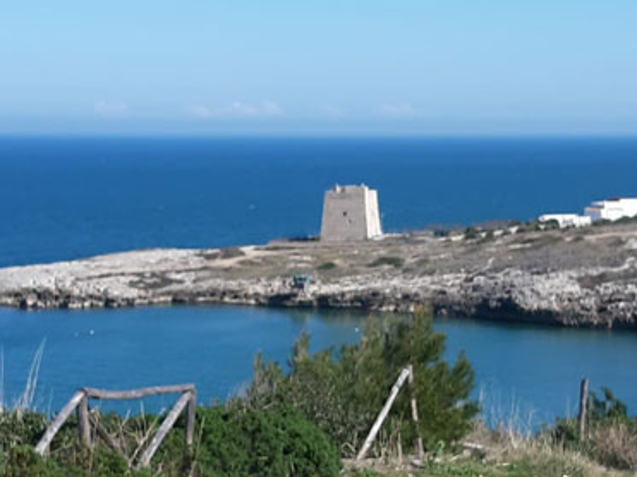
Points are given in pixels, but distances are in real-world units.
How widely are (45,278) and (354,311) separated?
1908 centimetres

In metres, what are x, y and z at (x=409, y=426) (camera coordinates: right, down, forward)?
(1.09, 2.26, 15.07)

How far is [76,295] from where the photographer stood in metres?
66.0

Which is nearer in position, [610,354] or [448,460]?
[448,460]

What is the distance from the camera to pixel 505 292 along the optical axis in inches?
2419

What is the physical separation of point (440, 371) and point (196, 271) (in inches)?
2202

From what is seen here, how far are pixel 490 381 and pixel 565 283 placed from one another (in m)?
21.2

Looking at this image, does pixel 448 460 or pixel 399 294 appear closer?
pixel 448 460

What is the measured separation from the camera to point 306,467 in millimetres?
11962

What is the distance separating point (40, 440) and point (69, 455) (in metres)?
0.30

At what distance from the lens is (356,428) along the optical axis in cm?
1429

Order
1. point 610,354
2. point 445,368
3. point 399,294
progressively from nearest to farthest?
point 445,368 < point 610,354 < point 399,294

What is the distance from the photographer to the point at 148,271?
72.1 m

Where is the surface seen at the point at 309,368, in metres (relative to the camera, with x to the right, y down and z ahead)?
(-0.10, 1.57, 15.18)

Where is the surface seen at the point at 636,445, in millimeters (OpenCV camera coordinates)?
(3990, 2598, 15639)

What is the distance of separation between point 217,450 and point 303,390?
2832 mm

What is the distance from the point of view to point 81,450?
31.0ft

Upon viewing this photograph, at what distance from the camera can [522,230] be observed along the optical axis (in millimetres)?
77493

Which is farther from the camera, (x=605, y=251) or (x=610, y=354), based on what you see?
(x=605, y=251)

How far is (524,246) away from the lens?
70.9 meters

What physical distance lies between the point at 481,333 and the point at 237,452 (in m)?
45.2

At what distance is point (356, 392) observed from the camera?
1533cm

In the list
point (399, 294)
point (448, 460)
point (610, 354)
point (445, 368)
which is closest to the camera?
point (448, 460)
